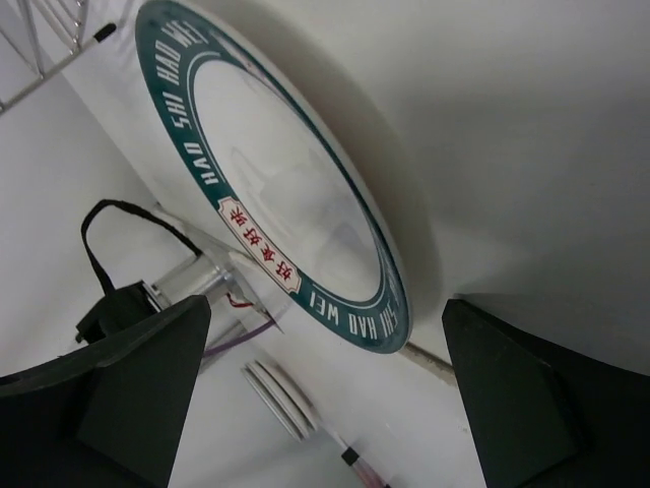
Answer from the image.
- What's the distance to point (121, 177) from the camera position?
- About 732 mm
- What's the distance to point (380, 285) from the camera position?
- About 173 mm
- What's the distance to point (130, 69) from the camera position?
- About 271 mm
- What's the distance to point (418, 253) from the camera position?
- About 137 mm
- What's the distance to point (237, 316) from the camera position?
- About 817 mm
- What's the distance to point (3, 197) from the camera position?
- About 648 mm
